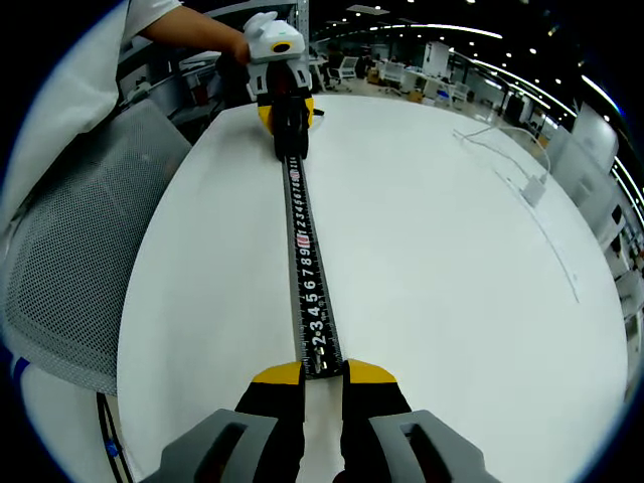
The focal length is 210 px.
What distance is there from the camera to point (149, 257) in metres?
0.165

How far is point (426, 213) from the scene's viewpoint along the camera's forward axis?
0.644ft

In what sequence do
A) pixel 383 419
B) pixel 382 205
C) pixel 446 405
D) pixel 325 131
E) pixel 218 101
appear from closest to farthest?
pixel 383 419
pixel 446 405
pixel 382 205
pixel 325 131
pixel 218 101

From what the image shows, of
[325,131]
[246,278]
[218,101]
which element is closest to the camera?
[246,278]

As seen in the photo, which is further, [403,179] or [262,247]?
[403,179]

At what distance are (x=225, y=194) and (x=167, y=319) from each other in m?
0.143

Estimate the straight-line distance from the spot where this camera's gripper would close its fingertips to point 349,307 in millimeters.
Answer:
35

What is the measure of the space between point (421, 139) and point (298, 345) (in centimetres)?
35.3

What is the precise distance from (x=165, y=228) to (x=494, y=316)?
33.5 centimetres

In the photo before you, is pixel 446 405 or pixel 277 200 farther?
pixel 277 200

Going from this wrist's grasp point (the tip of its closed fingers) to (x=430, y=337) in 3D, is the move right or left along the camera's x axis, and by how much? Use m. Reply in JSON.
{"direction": "right", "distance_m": 0.071}

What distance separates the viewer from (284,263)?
164 mm

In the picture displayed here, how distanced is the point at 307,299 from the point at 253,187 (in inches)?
5.62

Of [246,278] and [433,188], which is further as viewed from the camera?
[433,188]

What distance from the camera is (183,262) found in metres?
0.163

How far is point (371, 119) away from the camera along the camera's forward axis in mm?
336

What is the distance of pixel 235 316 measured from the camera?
0.139 meters

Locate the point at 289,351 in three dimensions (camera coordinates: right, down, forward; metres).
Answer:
(-0.023, 0.062, 0.128)

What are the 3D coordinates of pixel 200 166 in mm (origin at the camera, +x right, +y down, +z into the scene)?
(-180, -130, 252)

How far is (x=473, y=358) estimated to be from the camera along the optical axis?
0.391 ft

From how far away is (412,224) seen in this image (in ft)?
0.614

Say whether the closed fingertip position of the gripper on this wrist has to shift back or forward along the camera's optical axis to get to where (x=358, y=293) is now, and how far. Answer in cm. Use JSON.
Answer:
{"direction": "forward", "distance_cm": 2.6}

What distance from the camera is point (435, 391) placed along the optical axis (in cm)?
10.9

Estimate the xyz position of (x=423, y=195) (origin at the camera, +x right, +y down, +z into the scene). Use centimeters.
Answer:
(10.8, -6.6, 21.1)

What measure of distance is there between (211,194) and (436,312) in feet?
0.820

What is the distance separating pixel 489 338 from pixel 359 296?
11.8cm

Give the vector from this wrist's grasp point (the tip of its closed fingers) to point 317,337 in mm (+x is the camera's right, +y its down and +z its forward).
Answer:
(-9, -10, 2)
